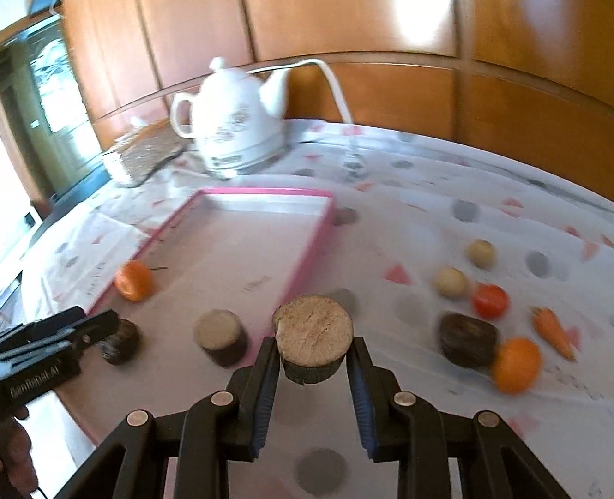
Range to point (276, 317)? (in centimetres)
11.2 centimetres.
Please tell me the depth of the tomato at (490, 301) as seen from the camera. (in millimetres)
182 millimetres.
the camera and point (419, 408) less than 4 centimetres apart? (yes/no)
No.
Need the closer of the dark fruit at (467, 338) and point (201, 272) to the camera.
The dark fruit at (467, 338).
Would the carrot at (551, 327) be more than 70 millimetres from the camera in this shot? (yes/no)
Yes.
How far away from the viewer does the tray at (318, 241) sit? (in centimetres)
25.5 centimetres.
